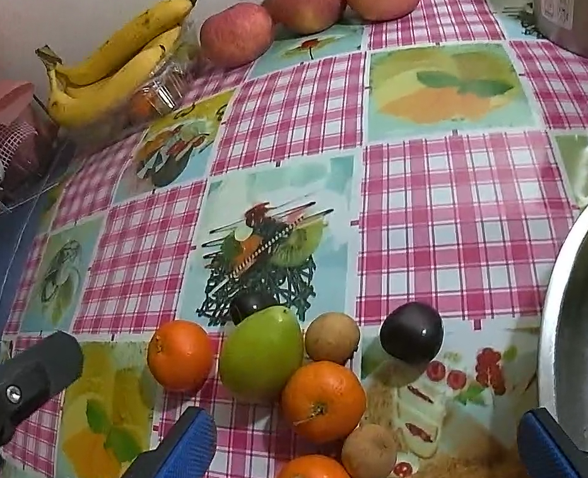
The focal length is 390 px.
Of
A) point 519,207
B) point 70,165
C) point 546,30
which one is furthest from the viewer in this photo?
point 70,165

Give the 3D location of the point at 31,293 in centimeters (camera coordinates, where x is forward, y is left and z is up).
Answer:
(36.3, 30.0, -4.5)

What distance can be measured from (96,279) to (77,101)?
9.23 inches

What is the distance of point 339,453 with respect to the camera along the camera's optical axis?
0.162 meters

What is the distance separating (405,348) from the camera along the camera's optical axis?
160mm

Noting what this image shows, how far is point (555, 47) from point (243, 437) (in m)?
0.375

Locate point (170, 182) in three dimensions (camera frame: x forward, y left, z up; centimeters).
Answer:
(32.6, 10.9, 5.1)

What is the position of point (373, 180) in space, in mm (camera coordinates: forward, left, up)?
(238, -49, 37)

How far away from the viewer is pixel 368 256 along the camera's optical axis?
21.2 cm

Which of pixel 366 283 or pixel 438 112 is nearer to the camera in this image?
pixel 366 283

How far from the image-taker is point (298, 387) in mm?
158

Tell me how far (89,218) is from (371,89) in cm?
29.8

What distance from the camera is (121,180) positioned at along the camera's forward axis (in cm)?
36.6

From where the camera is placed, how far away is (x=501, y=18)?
11.47 inches

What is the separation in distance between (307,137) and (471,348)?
18.8cm

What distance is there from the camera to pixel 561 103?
21.3 centimetres

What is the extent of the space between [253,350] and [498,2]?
0.402 metres

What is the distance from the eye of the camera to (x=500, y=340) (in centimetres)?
15.9

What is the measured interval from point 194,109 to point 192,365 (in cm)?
27.9

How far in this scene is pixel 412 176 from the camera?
0.228m

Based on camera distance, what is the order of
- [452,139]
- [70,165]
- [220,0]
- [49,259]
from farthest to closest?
[70,165] > [220,0] > [49,259] > [452,139]

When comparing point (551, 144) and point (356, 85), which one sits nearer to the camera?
point (551, 144)

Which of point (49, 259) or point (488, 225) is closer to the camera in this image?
point (488, 225)
